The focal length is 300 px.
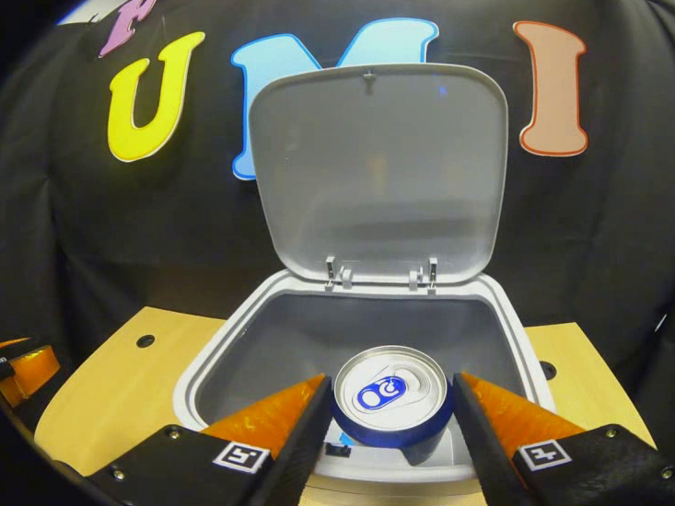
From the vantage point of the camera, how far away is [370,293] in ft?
0.821

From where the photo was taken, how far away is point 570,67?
273 mm

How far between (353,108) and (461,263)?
16.2cm

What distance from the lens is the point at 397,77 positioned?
0.161 meters

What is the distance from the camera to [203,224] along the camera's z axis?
1.709 ft

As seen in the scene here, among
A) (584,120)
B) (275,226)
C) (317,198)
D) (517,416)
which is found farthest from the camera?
(584,120)

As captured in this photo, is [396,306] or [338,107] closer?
[338,107]

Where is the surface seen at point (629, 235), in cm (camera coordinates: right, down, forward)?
(56.6, -4.1, 36.2)

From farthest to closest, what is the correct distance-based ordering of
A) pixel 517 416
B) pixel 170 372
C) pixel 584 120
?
pixel 170 372
pixel 584 120
pixel 517 416

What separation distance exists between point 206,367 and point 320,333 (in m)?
0.156

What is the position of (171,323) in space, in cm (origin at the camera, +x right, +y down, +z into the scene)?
(-42.3, 19.2, 63.2)

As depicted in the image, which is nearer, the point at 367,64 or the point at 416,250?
the point at 367,64

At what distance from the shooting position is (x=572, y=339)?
43.1 centimetres

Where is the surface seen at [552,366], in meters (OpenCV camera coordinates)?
(0.371, 0.236, 0.383)

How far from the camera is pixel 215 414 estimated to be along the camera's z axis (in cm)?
15.1

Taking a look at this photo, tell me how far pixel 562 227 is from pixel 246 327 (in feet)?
1.710

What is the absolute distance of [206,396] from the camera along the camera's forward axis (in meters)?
0.149

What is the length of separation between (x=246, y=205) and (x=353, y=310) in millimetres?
315

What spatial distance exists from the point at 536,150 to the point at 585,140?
0.112 metres

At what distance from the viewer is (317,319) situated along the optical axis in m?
0.289

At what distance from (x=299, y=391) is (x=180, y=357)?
523 millimetres

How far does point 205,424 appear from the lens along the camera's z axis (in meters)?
0.122

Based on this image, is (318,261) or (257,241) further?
(257,241)
